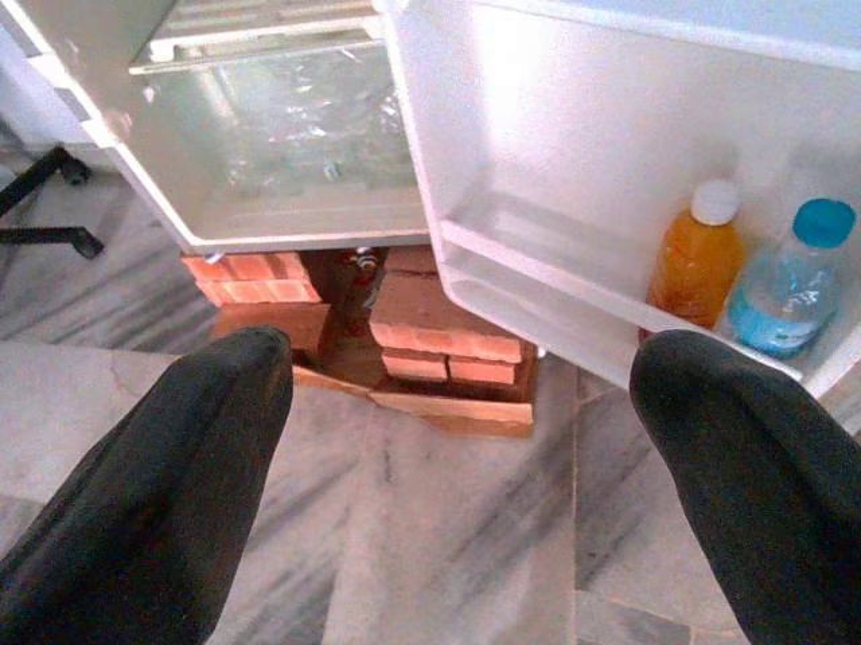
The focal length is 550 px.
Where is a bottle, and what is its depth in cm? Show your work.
Pixel: (701, 258)
Edge pixels: (674, 313), (732, 185)
Apparent size = sqrt((732 - 674)^2 + (313 - 185)^2) = 141 px
True size ≈ 10.9 cm
Depth = focal length * true size / apparent size = 550 * 10.9 / 141 = 42.5 cm
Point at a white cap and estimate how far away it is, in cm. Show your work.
Pixel: (716, 204)
Edge pixels: (715, 180), (715, 225)
Apparent size = 225 - 180 = 45 px
True size ≈ 3.1 cm
Depth = focal length * true size / apparent size = 550 * 3.1 / 45 = 37.9 cm
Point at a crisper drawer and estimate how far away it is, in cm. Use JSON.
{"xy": [249, 114], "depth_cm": 75.9}
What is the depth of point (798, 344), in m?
0.38
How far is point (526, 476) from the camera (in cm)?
79.5
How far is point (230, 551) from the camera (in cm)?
7.7
